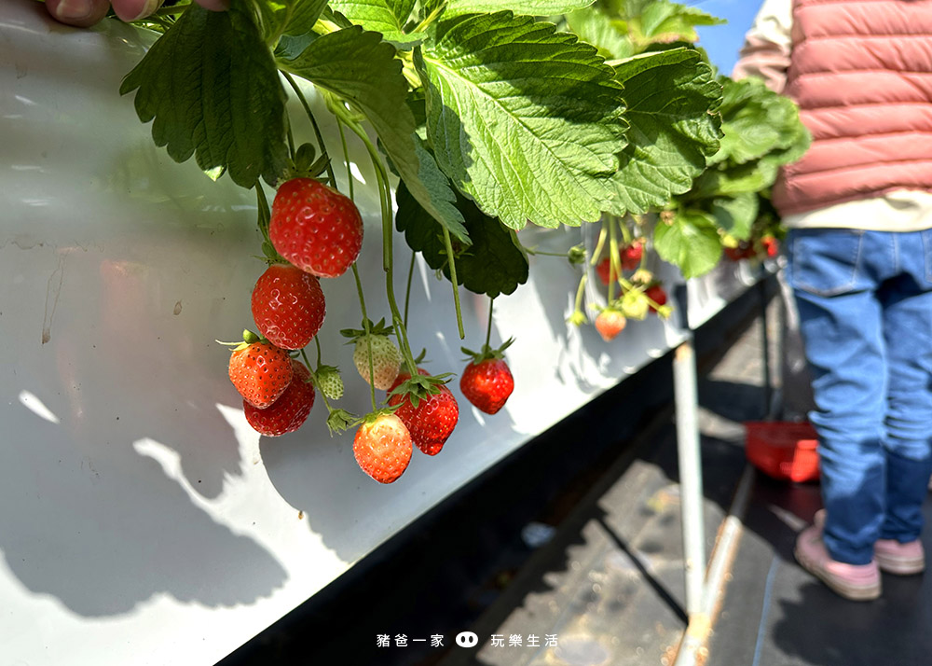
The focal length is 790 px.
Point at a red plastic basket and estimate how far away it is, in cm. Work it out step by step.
Location: (783, 449)
Edge pixels: (746, 432), (817, 464)
Size in the image = sqrt((817 - 746)^2 + (464 - 432)^2) = 78 px
True size ≈ 13.5 cm
Depth = focal length * true size / size in the image = 790 * 13.5 / 78 = 136.7 cm
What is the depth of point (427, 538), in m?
1.057
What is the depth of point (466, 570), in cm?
103.3
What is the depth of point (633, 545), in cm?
115.0
